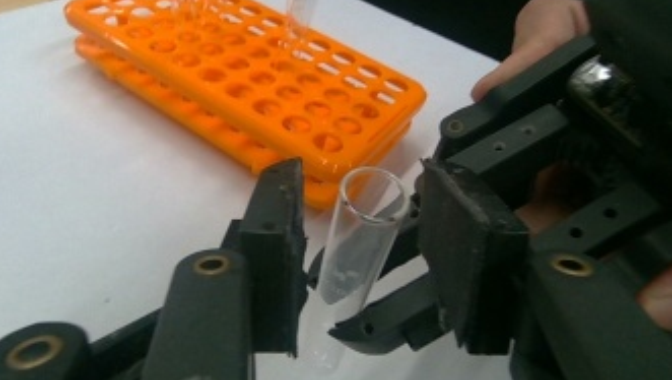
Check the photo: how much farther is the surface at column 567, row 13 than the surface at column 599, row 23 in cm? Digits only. 5.2
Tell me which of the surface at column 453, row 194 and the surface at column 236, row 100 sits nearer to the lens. surface at column 453, row 194
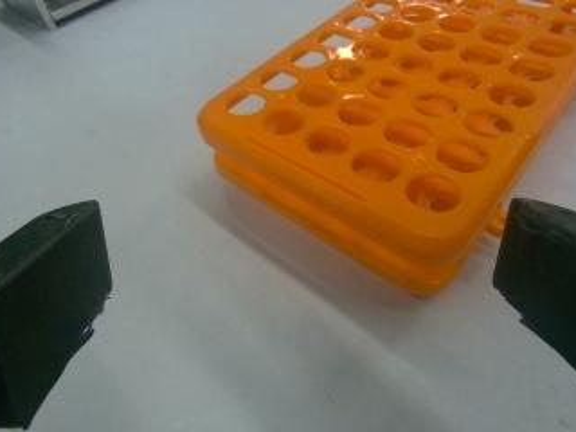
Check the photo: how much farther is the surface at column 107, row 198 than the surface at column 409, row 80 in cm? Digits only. 3.3
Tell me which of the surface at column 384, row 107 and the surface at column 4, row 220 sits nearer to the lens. surface at column 384, row 107
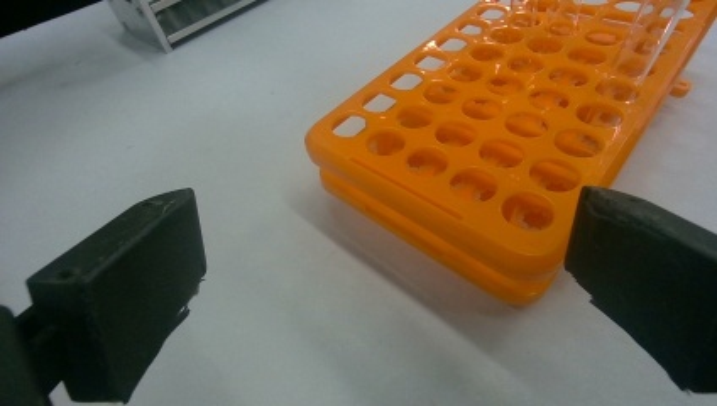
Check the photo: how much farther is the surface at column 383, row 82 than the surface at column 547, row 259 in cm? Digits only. 7.6
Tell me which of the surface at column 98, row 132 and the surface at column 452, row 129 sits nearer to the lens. surface at column 452, row 129
